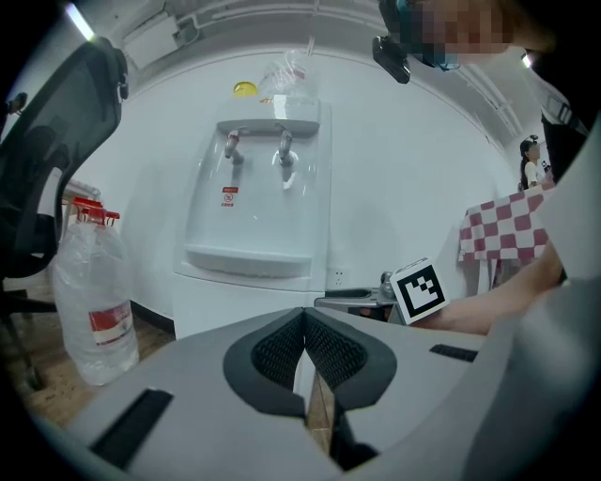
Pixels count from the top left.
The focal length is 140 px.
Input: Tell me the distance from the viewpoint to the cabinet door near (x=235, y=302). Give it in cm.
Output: Somewhere near 22.0 centimetres.
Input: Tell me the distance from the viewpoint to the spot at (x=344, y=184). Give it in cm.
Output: Somewhere near 55.2 centimetres.
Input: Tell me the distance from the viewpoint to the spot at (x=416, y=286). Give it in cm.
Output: Somewhere near 14.6 centimetres.
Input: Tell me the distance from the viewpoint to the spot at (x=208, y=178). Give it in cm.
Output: Somewhere near 25.7 centimetres.
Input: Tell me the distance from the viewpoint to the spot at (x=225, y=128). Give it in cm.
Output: Somewhere near 25.4 centimetres.
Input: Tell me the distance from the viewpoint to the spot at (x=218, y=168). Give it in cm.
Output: Somewhere near 26.5 centimetres.
